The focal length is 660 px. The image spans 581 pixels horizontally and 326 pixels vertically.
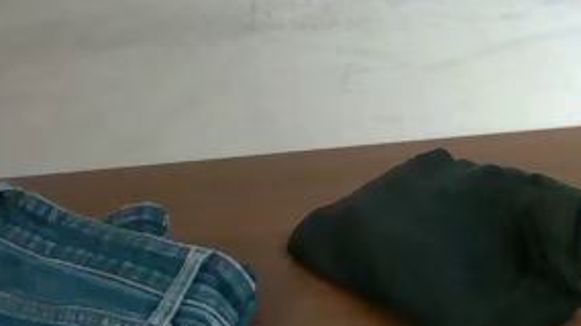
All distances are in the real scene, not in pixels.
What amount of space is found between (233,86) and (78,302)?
304 millimetres

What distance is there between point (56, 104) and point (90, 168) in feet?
0.23

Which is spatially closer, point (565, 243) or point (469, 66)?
point (565, 243)

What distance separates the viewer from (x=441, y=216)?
0.41m

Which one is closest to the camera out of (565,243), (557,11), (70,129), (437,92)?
(565,243)

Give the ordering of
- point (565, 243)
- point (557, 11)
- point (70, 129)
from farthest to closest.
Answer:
1. point (70, 129)
2. point (557, 11)
3. point (565, 243)

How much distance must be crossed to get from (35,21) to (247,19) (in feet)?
0.64

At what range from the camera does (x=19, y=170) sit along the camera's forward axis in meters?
0.71

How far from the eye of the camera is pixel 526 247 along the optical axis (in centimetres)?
37.7

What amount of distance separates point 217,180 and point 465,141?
230mm

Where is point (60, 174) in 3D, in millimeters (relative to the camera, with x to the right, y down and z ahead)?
(-230, 13, 703)

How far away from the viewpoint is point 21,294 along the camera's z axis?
0.39m

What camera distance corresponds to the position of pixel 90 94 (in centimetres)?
66.4

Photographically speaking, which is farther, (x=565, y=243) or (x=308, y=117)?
(x=308, y=117)

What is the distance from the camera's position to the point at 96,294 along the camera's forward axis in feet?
1.26

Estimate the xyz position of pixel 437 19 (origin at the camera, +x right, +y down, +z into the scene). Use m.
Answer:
(0.128, -0.124, 0.577)

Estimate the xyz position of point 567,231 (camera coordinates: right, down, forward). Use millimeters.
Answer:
(168, 41, 382)

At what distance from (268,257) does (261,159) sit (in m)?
0.19

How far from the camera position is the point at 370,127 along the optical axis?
62.9 centimetres

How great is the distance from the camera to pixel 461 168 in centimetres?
48.0

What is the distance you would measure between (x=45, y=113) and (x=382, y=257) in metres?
0.42

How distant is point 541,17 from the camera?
55.9 centimetres

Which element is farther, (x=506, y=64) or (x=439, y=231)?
(x=506, y=64)
